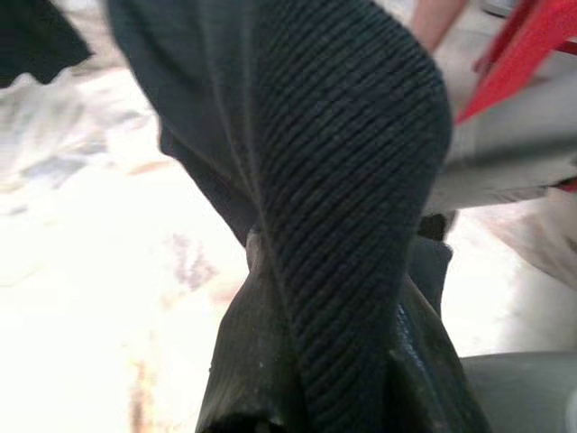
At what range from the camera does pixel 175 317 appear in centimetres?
87.8

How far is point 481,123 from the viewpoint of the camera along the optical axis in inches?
12.87

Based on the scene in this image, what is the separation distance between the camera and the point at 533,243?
2.881ft

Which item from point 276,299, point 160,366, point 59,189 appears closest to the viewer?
point 276,299

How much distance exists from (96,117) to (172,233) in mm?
468

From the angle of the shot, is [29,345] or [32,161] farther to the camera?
[32,161]

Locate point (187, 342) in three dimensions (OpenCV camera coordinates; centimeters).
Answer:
(-23.9, 29.0, 85.5)

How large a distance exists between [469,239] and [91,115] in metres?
1.13

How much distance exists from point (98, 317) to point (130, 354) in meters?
0.13

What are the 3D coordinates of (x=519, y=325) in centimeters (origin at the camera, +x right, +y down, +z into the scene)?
(52.5, 24.2, 82.7)

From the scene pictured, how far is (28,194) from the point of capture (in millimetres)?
1028

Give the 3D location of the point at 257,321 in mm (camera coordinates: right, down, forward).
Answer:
(-5, 17, 61)

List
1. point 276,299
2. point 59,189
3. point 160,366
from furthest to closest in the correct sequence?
point 59,189 → point 160,366 → point 276,299

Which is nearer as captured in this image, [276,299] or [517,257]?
[276,299]

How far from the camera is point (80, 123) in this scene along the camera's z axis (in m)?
1.10

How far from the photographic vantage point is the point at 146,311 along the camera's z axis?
0.89 m

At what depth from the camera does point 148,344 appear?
86.2 cm

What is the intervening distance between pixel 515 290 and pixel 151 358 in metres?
0.86

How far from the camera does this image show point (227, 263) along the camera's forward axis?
3.000 feet

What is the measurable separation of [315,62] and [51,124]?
1306mm

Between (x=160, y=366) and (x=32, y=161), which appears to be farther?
(x=32, y=161)

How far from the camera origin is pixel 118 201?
3.277 feet

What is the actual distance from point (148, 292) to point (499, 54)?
43.42 inches
